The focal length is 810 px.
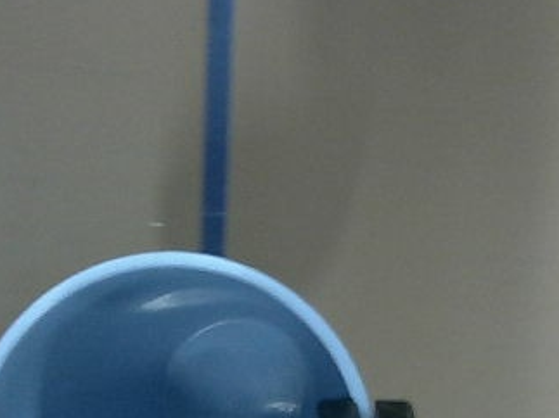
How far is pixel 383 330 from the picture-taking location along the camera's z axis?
33.8cm

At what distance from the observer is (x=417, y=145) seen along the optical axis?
0.333m

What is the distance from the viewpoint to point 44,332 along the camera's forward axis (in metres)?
0.177

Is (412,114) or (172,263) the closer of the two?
(172,263)

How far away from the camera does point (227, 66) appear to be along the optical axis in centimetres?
31.5

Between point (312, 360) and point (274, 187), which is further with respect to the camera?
point (274, 187)

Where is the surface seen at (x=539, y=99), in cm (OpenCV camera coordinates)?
(11.0, -4.7, 34.2)

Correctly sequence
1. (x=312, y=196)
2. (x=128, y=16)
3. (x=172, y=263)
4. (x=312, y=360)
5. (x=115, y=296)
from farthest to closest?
(x=312, y=196) → (x=128, y=16) → (x=312, y=360) → (x=115, y=296) → (x=172, y=263)

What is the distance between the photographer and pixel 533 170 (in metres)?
0.345

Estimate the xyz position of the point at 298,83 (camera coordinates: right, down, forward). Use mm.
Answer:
(8, -49, 321)

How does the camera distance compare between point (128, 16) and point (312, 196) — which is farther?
point (312, 196)

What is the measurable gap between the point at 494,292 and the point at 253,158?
0.121 meters

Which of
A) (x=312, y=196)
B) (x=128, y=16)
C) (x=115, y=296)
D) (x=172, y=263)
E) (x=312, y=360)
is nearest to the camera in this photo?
(x=172, y=263)

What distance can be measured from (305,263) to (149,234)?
2.50 inches

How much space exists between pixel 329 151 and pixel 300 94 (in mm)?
25

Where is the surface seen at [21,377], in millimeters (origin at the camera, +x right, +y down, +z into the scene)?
(-57, 37, 179)

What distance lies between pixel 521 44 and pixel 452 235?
0.279 ft

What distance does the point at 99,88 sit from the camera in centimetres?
30.6

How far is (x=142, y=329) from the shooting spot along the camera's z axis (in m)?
0.214

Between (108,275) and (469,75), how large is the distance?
21.6cm

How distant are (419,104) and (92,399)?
18.8 centimetres

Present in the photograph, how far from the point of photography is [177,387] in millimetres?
237

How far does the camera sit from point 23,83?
0.301 m
